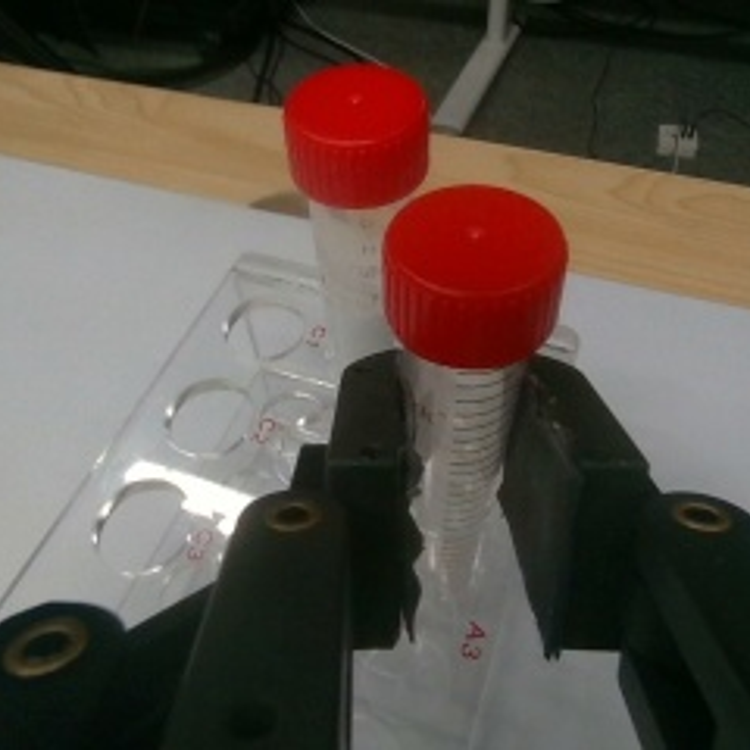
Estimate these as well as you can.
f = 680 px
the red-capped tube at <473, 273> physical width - 17 mm
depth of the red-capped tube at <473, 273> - 64 mm
